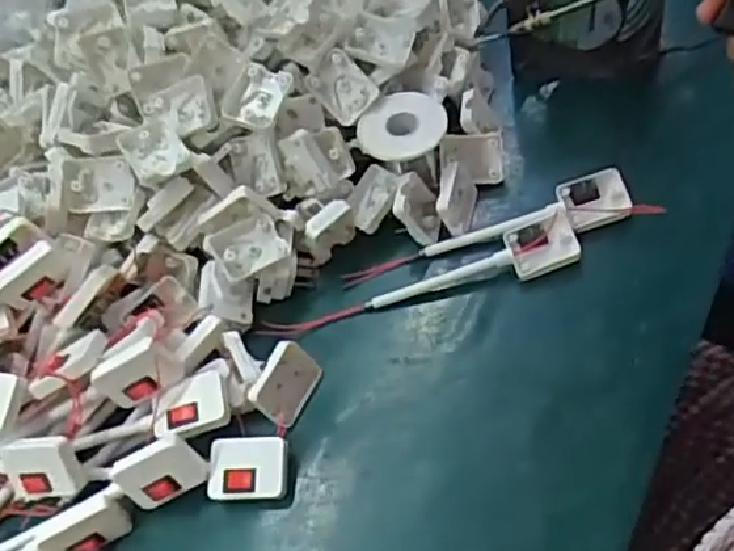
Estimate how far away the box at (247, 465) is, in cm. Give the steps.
Edges: (209, 469), (289, 469)
Real size ≈ 5.1 cm
Apparent size = 289 − 209 = 80 px
Focal length ≈ 790 px
Distance = focal length × real size / apparent size = 790 × 5.1 / 80 = 50.4 cm
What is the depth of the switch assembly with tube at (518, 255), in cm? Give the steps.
Edges: (261, 331), (565, 205)
Real size ≈ 23.2 cm
Apparent size = √((565 − 261)² + (331 − 205)²) = 329 px
Distance = focal length × real size / apparent size = 790 × 23.2 / 329 = 55.7 cm
